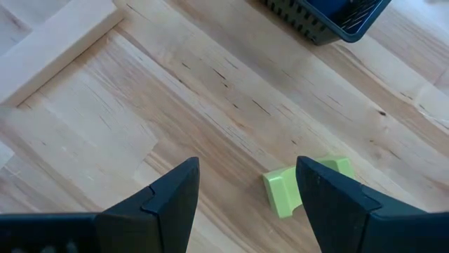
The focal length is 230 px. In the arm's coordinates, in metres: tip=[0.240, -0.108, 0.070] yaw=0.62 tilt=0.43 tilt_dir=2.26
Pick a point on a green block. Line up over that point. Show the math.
Green block: at (279, 179)
Going straight down, the gripper lands at: (243, 156)
Gap right in the image ≈ 0.025 m
Gap up in the image ≈ -0.014 m
Image right, in the arm's axes = (cos(yaw), sin(yaw)) = (cos(0.62), sin(0.62)) = (0.814, 0.581)
Image up, in the arm's axes = (-sin(yaw), cos(yaw)) = (-0.581, 0.814)
Move = gap right × image right + gap up × image up = 0.025 × (0.814, 0.581) + (-0.014) × (-0.581, 0.814) = (0.028, 0.003) m
Target = tip + move = (0.240, -0.108) + (0.028, 0.003) = (0.268, -0.105) m
Length of the move = √(0.028² + 0.003²) = 0.028 m
Lined up before moving (within 0.02 m)? 0.028 ≥ 0.02, so no
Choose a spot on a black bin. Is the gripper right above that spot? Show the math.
Black bin: at (320, 20)
Going straight down, the gripper lands at: (243, 156)
Gap right in the image ≈ 0.048 m
Gap up in the image ≈ 0.092 m
Image right, in the arm's axes = (cos(yaw), sin(yaw)) = (cos(0.62), sin(0.62)) = (0.814, 0.581)
Image up, in the arm's axes = (-sin(yaw), cos(yaw)) = (-0.581, 0.814)
Move = gap right × image right + gap up × image up = 0.048 × (0.814, 0.581) + 0.092 × (-0.581, 0.814) = (-0.014, 0.103) m
Target = tip + move = (0.240, -0.108) + (-0.014, 0.103) = (0.226, -0.005) m
Length of the move = √((-0.014)² + 0.103²) = 0.104 m
Lined up (within 0.02 m)? 0.104 ≥ 0.02, so no
